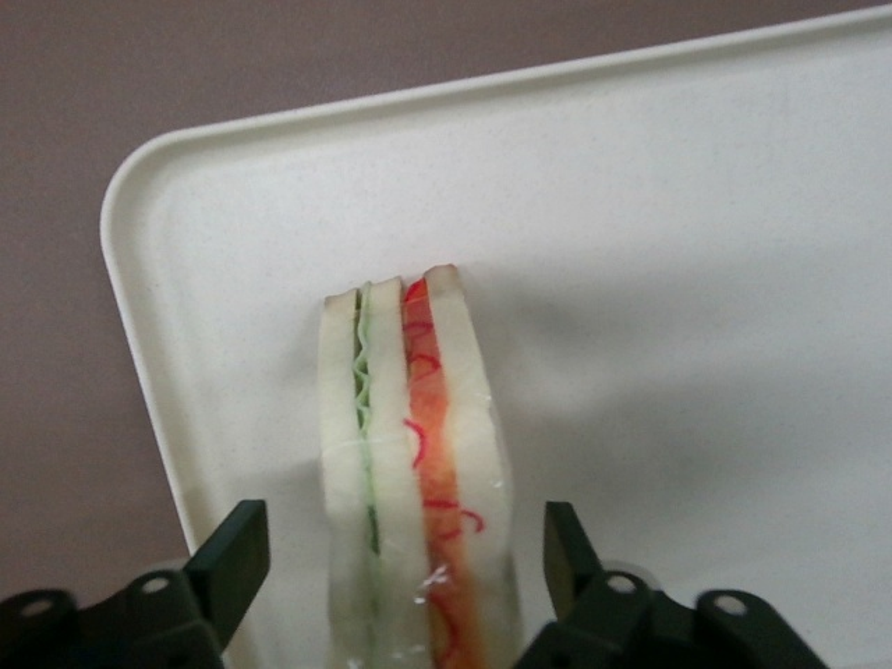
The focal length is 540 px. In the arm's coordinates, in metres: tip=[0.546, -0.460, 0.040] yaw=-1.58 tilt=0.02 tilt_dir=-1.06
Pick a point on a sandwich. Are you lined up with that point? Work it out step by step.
Sandwich: pixel (411, 446)
Spot straight below the gripper: (409, 514)
Gap right in the image: about 0.003 m
Gap up in the image: about 0.028 m
Image right, in the arm's axes = (cos(yaw), sin(yaw)) = (cos(-1.58), sin(-1.58)) = (-0.009, -1.000)
Image up, in the arm's axes = (-sin(yaw), cos(yaw)) = (1.000, -0.009)
Move = gap right * image right + gap up * image up = 0.003 * (-0.009, -1.000) + 0.028 * (1.000, -0.009) = (0.028, -0.003) m
Goal = tip + move = (0.546, -0.460) + (0.028, -0.003) = (0.574, -0.463) m
Distance to move = sqrt(0.028^2 + (-0.003)^2) = 0.028 m
Lined up (within 0.02 m)? 0.028 >= 0.02, so no
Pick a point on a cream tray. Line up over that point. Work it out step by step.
Cream tray: pixel (669, 251)
Spot straight below the gripper: (409, 514)
Gap right in the image: about 0.091 m
Gap up in the image: about 0.078 m
Image right, in the arm's axes = (cos(yaw), sin(yaw)) = (cos(-1.58), sin(-1.58)) = (-0.009, -1.000)
Image up, in the arm's axes = (-sin(yaw), cos(yaw)) = (1.000, -0.009)
Move = gap right * image right + gap up * image up = 0.091 * (-0.009, -1.000) + 0.078 * (1.000, -0.009) = (0.077, -0.092) m
Goal = tip + move = (0.546, -0.460) + (0.077, -0.092) = (0.623, -0.552) m
Distance to move = sqrt(0.077^2 + (-0.092)^2) = 0.120 m
Lined up before the move (within 0.02 m)? 0.120 >= 0.02, so no
